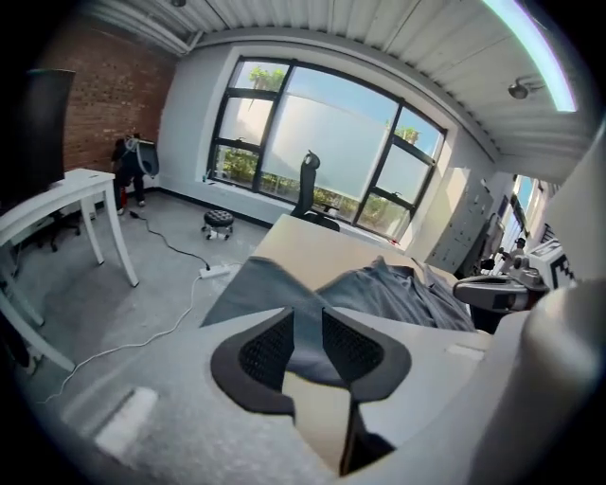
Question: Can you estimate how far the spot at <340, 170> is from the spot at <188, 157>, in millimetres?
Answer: about 2259mm

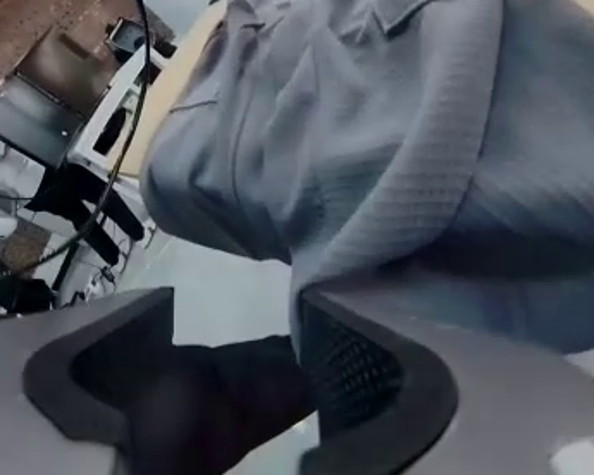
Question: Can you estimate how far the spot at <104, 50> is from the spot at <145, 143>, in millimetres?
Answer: about 3164mm

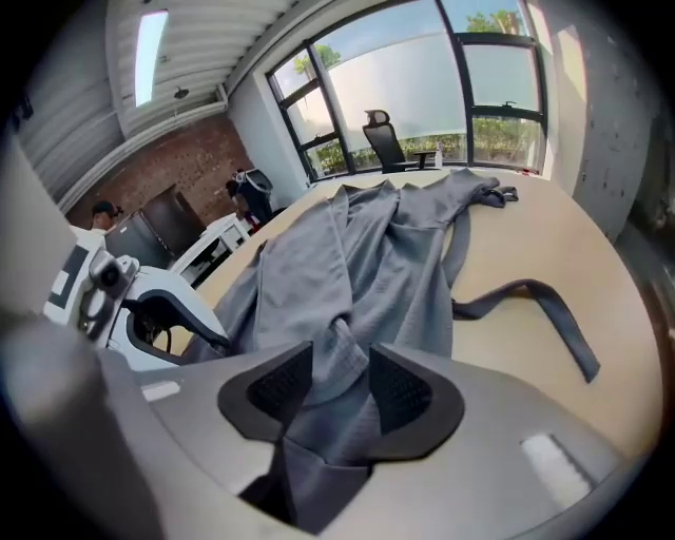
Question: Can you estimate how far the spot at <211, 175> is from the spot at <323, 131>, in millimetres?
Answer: about 2064mm

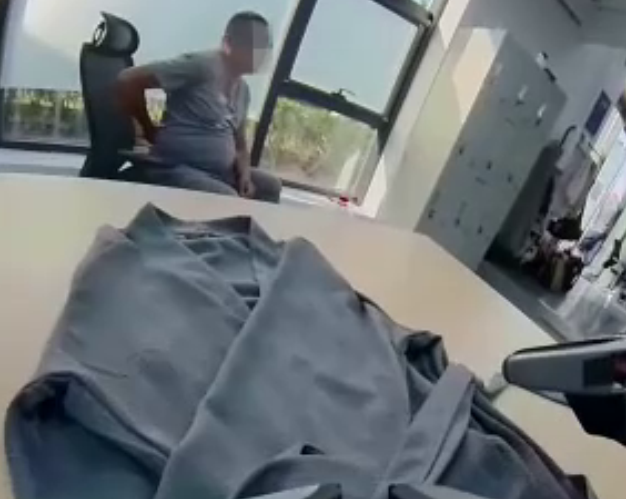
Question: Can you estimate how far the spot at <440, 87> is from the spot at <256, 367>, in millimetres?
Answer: about 2271mm

